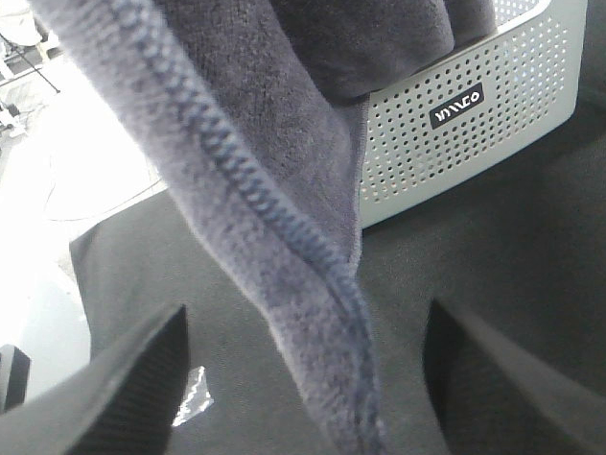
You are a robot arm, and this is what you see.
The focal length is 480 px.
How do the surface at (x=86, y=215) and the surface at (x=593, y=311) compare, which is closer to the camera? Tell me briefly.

Looks like the surface at (x=593, y=311).

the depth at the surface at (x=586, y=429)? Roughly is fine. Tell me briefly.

That's 7 cm.

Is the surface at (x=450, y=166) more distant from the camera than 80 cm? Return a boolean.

False

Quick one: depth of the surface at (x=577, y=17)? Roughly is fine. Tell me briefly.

43 cm, roughly.

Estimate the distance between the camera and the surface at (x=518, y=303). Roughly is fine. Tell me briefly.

The depth is 39 cm.

